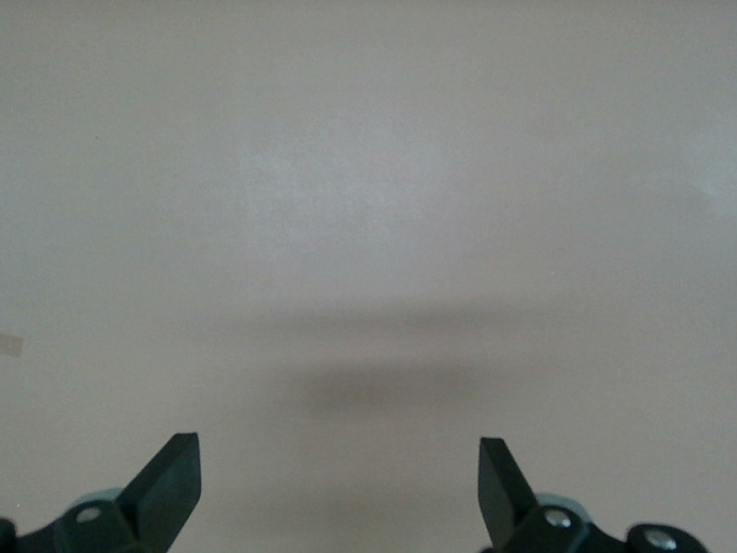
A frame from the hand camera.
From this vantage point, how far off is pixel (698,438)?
57.9 cm
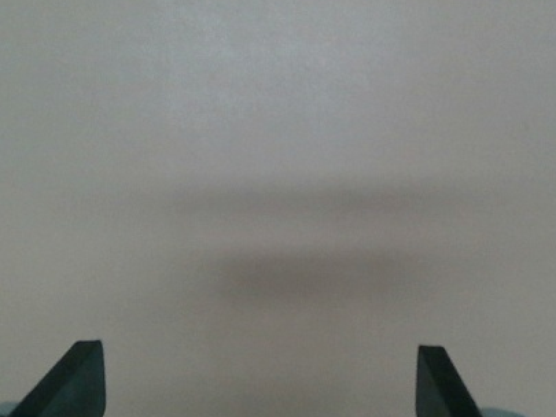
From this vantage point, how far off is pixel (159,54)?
52.9 cm
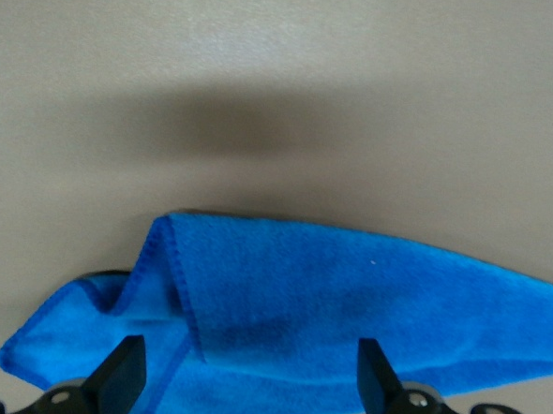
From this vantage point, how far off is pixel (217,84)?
15.8 cm
